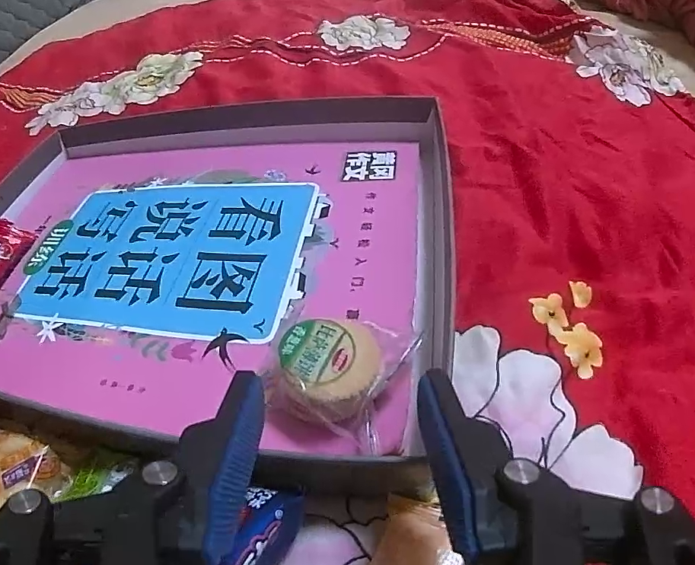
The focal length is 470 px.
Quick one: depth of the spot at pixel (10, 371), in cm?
About 18.5 cm.
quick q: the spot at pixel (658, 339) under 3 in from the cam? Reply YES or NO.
NO
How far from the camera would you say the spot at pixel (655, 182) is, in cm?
24.7 cm, roughly.
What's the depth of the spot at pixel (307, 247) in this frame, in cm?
The spot at pixel (307, 247) sits about 22.7 cm away.
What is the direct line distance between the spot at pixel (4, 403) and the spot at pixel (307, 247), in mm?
It's about 157 mm.
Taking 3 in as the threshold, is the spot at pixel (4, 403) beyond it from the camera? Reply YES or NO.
YES
